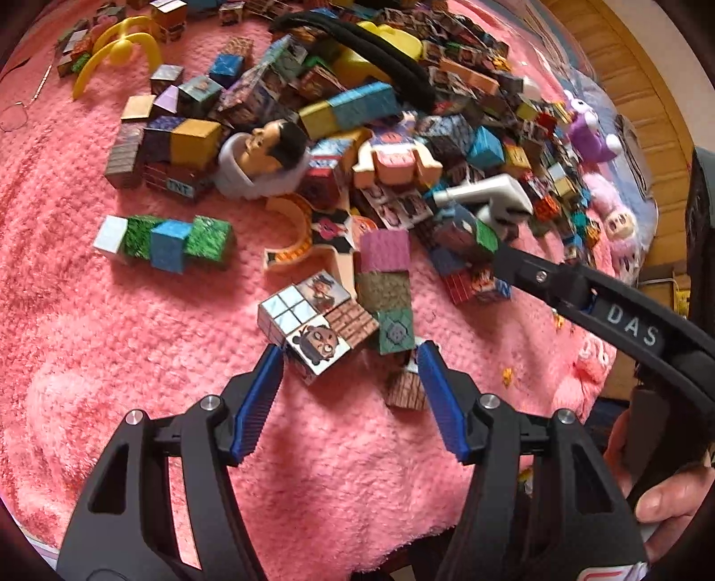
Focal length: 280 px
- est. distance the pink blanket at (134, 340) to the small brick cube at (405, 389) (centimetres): 15.3
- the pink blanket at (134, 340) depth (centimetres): 11.2
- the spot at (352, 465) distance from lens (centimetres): 12.6
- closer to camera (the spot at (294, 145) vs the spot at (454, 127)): spot at (294, 145)
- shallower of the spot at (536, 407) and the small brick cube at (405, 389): small brick cube at (405, 389)
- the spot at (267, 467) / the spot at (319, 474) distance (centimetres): 2.8
